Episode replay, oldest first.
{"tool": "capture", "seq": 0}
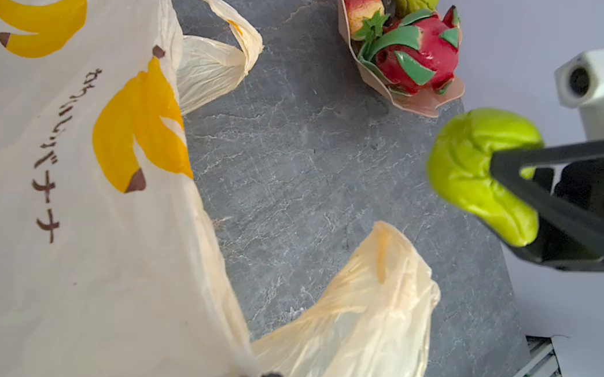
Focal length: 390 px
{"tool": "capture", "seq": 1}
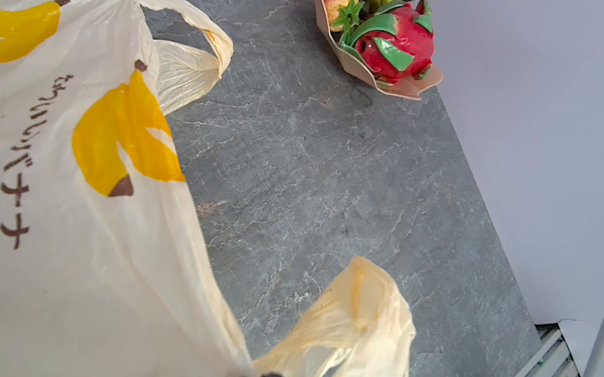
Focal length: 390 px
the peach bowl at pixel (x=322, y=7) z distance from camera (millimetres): 480
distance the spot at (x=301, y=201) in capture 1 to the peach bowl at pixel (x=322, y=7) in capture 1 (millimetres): 226
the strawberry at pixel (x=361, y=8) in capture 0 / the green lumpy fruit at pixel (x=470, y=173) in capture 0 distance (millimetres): 276
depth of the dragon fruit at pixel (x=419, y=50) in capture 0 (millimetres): 504
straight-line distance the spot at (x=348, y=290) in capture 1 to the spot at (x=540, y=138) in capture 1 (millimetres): 679
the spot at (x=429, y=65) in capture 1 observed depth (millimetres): 570
